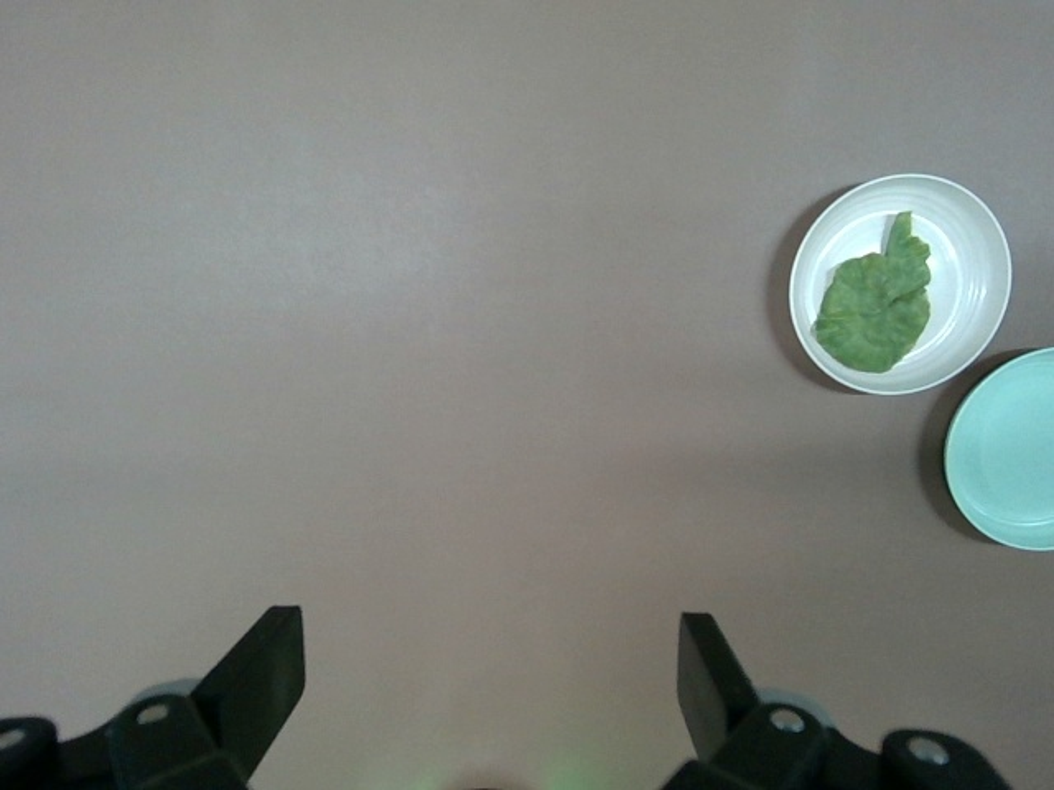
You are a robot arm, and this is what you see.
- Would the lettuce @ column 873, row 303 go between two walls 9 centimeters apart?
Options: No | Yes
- No
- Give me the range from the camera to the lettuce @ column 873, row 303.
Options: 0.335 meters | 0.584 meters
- 0.584 meters
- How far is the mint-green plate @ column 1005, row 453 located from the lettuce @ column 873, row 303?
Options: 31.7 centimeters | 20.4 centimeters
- 20.4 centimeters
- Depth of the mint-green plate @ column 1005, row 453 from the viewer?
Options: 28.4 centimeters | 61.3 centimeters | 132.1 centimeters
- 61.3 centimeters
